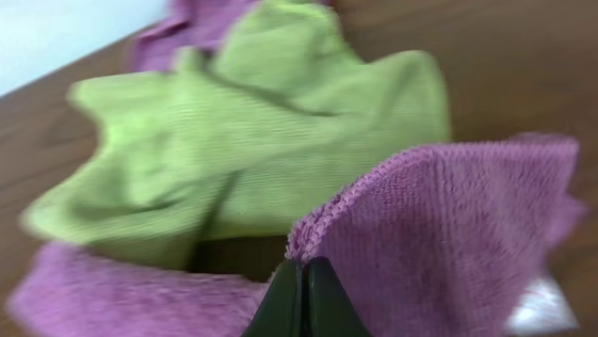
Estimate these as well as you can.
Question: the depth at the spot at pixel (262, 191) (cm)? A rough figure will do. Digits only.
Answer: 20

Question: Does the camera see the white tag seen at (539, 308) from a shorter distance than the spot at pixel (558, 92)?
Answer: yes

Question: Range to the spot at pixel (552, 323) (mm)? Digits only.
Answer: 134

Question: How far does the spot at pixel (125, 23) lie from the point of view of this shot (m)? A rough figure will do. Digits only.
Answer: 0.31

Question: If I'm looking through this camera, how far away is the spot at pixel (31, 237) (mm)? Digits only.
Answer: 244

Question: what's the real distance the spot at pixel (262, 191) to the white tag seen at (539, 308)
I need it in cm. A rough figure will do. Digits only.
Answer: 14

